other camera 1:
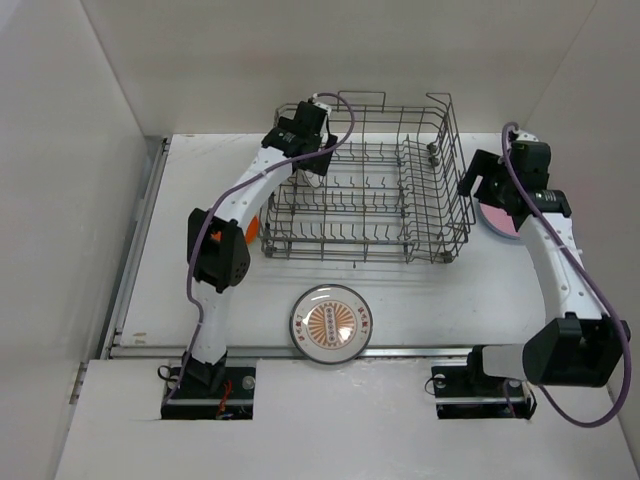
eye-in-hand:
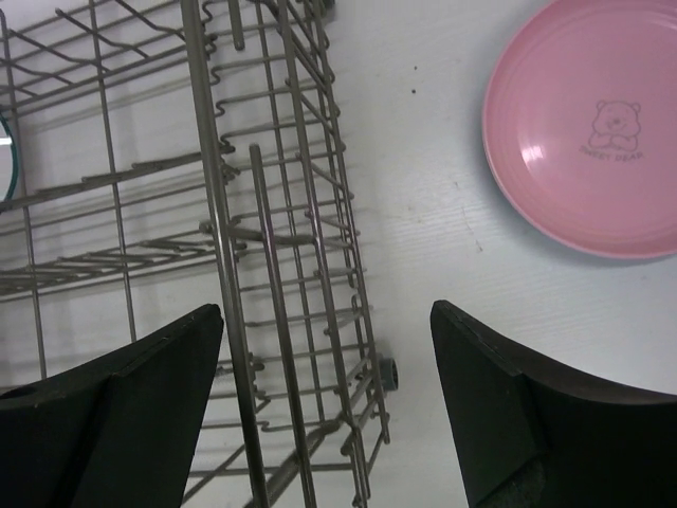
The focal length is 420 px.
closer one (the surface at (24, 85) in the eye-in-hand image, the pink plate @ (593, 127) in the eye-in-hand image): The pink plate @ (593, 127) in the eye-in-hand image.
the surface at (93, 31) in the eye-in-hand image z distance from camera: 420mm.
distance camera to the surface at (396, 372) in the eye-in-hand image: 344mm.
